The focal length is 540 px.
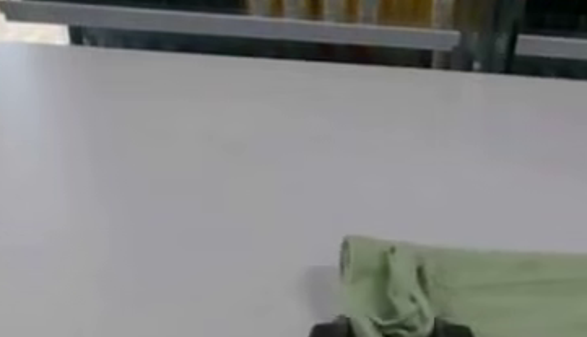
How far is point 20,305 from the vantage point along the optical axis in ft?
0.839

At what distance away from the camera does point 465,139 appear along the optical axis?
430mm

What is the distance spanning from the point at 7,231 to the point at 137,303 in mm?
99

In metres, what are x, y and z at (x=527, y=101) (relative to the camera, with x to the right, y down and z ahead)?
(0.231, -0.066, 0.511)

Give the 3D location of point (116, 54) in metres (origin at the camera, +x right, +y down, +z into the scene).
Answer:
(-0.178, -0.115, 0.582)

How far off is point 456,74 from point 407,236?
0.321 m

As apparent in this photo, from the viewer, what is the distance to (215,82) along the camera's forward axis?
1.717 feet

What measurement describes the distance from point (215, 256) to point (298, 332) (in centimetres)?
7.1

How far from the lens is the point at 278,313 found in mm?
251

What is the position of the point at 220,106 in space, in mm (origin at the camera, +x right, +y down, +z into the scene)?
(-60, -52, 473)

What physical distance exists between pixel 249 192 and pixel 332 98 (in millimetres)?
180

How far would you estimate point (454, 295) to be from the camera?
25.1 centimetres

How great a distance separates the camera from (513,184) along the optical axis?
0.367 metres

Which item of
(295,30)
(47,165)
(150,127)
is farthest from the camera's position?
(295,30)

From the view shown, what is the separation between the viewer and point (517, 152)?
0.412 meters

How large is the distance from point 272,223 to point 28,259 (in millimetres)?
127

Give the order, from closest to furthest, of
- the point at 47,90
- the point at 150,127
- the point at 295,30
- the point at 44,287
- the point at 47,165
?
1. the point at 44,287
2. the point at 47,165
3. the point at 150,127
4. the point at 47,90
5. the point at 295,30

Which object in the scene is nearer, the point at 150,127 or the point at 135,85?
the point at 150,127

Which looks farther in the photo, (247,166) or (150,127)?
(150,127)

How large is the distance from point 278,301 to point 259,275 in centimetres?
2.3

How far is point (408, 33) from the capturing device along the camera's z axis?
1075 mm

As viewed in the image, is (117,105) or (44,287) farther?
(117,105)

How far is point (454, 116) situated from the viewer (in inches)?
18.67
